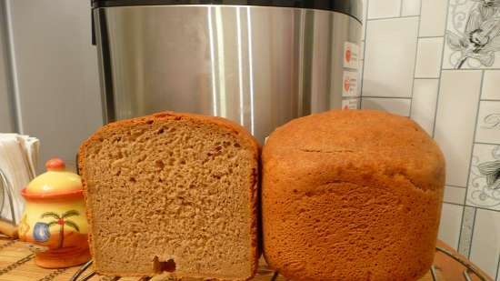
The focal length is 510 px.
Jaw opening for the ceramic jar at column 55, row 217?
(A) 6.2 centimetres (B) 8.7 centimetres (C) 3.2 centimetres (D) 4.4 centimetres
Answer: A
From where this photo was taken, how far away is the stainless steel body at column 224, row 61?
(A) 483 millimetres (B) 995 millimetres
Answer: A
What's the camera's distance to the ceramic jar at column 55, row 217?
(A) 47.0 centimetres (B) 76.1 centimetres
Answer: A
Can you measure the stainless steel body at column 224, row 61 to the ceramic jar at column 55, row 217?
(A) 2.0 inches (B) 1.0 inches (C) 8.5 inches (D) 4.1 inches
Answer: C
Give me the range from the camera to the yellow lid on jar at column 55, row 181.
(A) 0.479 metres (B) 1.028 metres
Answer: A
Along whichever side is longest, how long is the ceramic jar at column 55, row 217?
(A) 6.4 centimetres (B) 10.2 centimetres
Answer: B
